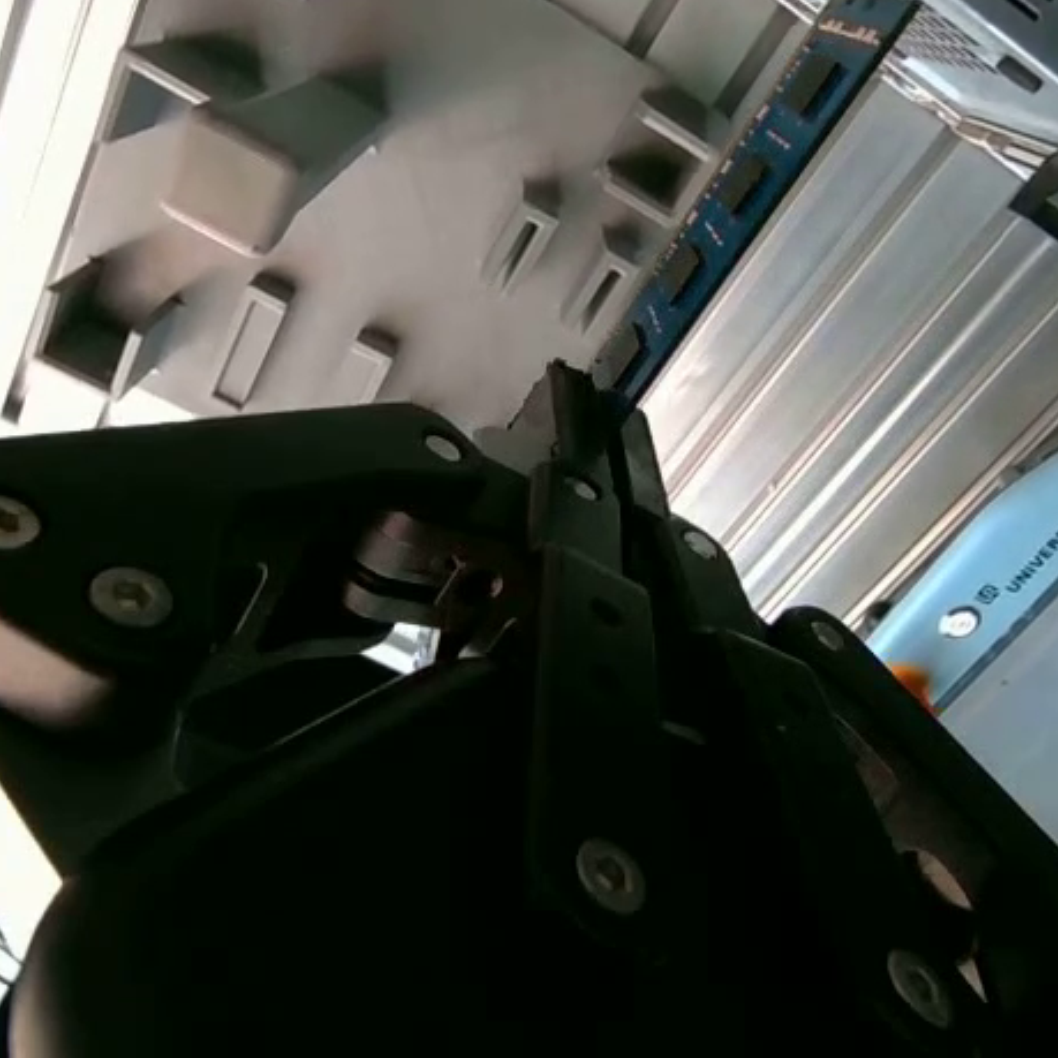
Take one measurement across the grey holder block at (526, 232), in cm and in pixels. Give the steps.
True span ~ 4.3 cm
Opposite edges: (495, 287), (553, 187)
Span in the image = sqrt((553 - 495)**2 + (287 - 187)**2) = 116 px
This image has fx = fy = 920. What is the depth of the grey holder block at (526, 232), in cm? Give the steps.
Distance from the camera = focal length * true span / span in the image = 920 * 4.3 / 116 = 34.1 cm
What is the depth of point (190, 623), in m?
0.077
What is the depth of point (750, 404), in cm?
39.7
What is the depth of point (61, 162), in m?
0.353
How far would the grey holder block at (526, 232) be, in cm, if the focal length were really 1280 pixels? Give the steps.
Distance from the camera = focal length * true span / span in the image = 1280 * 4.3 / 116 = 47.4 cm
